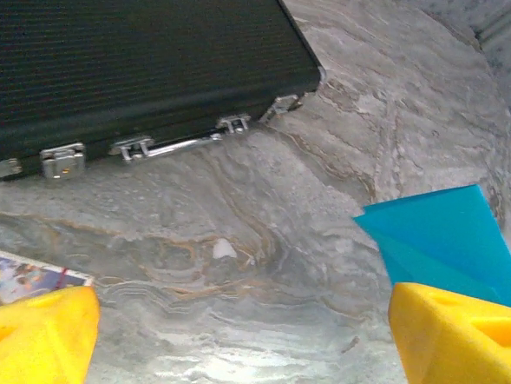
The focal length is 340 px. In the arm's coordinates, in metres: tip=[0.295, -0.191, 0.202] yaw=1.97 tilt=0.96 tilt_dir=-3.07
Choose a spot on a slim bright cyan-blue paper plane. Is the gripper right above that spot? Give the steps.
Slim bright cyan-blue paper plane: at (438, 240)
Where the gripper would land: (135, 324)
Offset right in the image ~ 0.170 m
Offset up in the image ~ 0.050 m
Image right, in the arm's axes = (cos(yaw), sin(yaw)) = (cos(1.97), sin(1.97)) = (-0.389, 0.921)
Image up, in the arm's axes = (-sin(yaw), cos(yaw)) = (-0.921, -0.389)
Move = offset right * image right + offset up * image up = 0.170 * (-0.389, 0.921) + 0.050 * (-0.921, -0.389) = (-0.112, 0.137) m
New position = tip + move = (0.295, -0.191) + (-0.112, 0.137) = (0.183, -0.054) m
Length of the move = sqrt((-0.112)**2 + 0.137**2) = 0.177 m
Lined up (within 0.02 m)? 0.177 >= 0.02, so no
